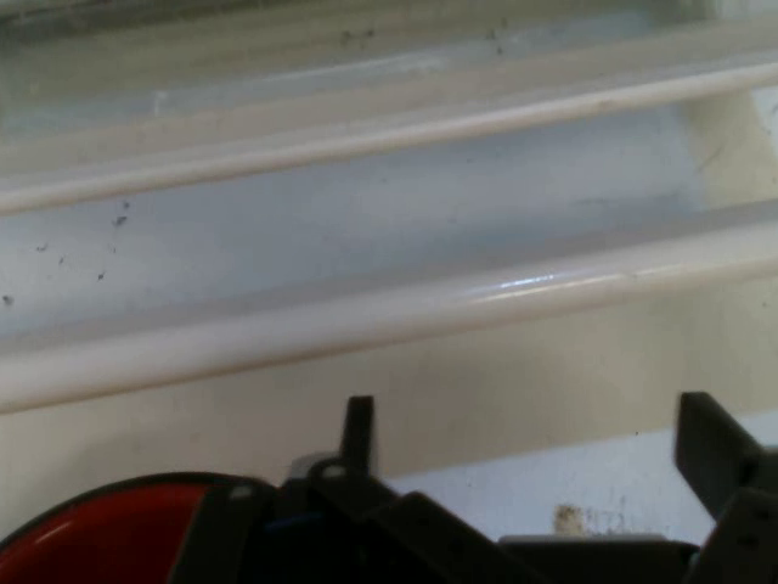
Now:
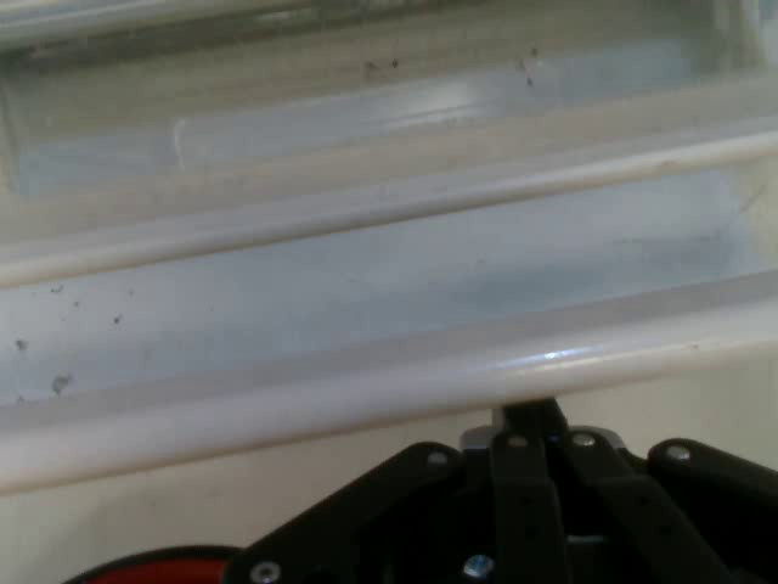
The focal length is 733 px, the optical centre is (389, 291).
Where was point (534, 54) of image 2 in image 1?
[504, 24]
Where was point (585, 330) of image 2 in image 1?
[536, 261]
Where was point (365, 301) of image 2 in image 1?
[341, 259]
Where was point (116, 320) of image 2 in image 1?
[100, 276]
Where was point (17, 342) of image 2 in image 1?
[4, 298]
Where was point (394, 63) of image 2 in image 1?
[370, 33]
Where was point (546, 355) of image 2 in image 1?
[500, 283]
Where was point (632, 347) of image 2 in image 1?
[579, 275]
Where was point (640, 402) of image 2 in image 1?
[599, 351]
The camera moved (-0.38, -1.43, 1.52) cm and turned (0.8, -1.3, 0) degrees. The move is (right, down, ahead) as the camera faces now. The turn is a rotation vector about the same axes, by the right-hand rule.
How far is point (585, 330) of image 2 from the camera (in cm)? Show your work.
In image 1: (536, 261)
Lens distortion: small
Corrected for the turn = (536, 261) rotated by (-0.8, 1.3, 0) degrees = (553, 271)
Parallax in y = 271 - 330 = -59 px
Pixels from centre = 271 - 291 = -20 px
Depth = (focal length * move down - pixels from centre * move ahead) / parallax = (733 * (-1.43) - (-20) * 1.52) / (-59) = (-1048.19 - (-30.4)) / (-59) = -1017.79 / (-59) = 17.3 cm
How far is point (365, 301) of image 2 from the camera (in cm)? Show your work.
In image 1: (341, 259)
Lens distortion: small
Corrected for the turn = (341, 259) rotated by (-0.8, 1.3, 0) degrees = (358, 269)
Parallax in y = 269 - 301 = -32 px
Pixels from centre = 269 - 291 = -22 px
Depth = (focal length * move down - pixels from centre * move ahead) / parallax = (733 * (-1.43) - (-22) * 1.52) / (-32) = (-1048.19 - (-33.44)) / (-32) = -1014.75 / (-32) = 31.7 cm
